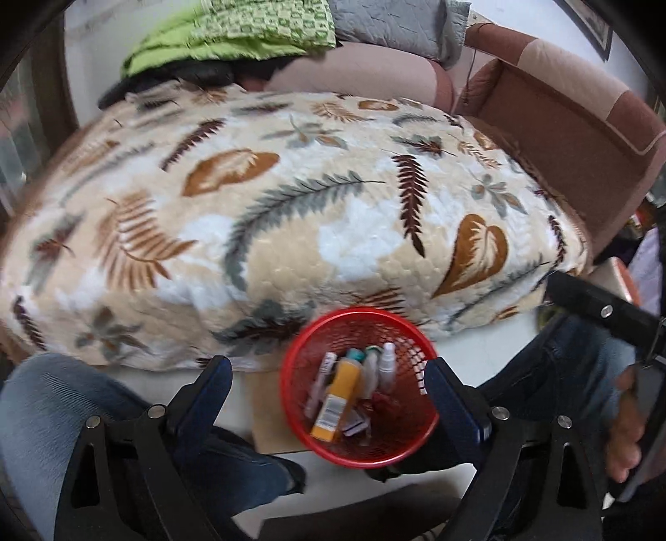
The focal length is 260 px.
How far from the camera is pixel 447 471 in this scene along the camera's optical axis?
47.6 centimetres

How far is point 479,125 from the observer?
2.298ft

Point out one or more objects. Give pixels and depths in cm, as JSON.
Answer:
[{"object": "red basket", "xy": [291, 400], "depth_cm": 28.0}]

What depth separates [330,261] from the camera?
0.28 meters

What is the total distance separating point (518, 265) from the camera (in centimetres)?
34.5

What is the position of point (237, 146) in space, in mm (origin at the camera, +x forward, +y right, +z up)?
(362, -154, 237)

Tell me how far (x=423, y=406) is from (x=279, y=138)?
1.606ft

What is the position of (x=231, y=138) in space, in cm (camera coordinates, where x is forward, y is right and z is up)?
(37.8, -17.4, 26.7)

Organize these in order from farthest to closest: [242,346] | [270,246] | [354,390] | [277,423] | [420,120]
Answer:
[420,120] > [277,423] > [242,346] > [354,390] > [270,246]

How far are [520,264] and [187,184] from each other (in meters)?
0.53

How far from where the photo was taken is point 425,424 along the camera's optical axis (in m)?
0.27

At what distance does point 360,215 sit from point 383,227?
30 millimetres

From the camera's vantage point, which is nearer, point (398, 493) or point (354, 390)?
point (354, 390)

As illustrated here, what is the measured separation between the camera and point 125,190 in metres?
0.27

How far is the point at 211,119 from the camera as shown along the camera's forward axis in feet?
1.40

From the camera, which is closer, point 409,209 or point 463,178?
point 409,209

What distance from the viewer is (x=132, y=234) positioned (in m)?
0.24

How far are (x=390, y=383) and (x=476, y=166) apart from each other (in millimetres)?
491
